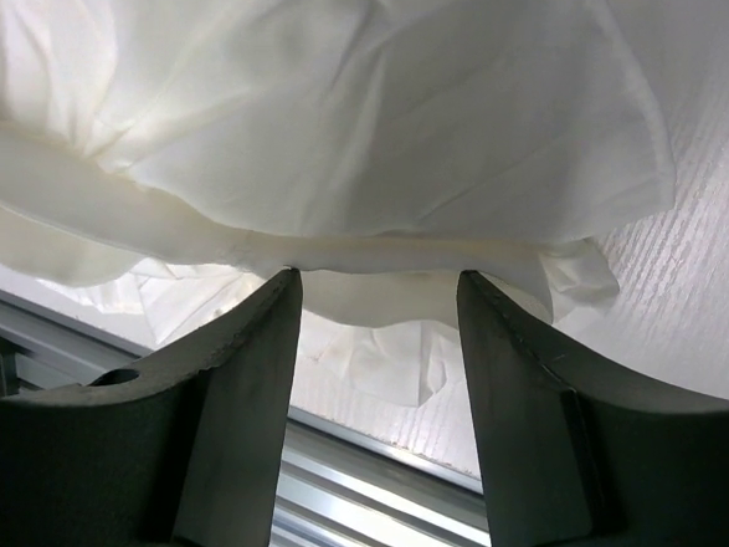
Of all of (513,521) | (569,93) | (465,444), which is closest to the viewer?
(513,521)

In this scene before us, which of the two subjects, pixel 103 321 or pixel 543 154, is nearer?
pixel 543 154

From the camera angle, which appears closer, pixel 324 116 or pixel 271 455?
pixel 271 455

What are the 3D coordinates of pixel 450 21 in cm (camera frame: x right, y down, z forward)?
(2.7, -7.8, 14.8)

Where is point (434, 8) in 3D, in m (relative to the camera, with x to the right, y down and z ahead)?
(0.022, -0.081, 0.148)

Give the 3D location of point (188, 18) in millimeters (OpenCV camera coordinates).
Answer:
(-60, -87, 167)

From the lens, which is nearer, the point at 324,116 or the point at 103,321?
the point at 324,116

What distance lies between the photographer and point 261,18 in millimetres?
160

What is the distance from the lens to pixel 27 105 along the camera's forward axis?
0.644 feet

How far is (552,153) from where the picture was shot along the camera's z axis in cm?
16.4

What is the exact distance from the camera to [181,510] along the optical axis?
67 millimetres

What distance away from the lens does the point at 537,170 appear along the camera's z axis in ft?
0.547

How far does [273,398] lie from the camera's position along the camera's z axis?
0.376ft

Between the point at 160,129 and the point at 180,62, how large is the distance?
0.026 m

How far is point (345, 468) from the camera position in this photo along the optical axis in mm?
271

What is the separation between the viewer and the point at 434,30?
149 mm

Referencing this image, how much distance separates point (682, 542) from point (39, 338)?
398mm

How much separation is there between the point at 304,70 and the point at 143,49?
62 mm

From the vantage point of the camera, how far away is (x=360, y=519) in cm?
27.0

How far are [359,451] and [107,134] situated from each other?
0.650ft

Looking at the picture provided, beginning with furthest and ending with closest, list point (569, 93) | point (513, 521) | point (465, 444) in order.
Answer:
point (465, 444) > point (569, 93) > point (513, 521)

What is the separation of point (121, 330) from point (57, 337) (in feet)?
0.200

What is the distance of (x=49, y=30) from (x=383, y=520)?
0.914ft
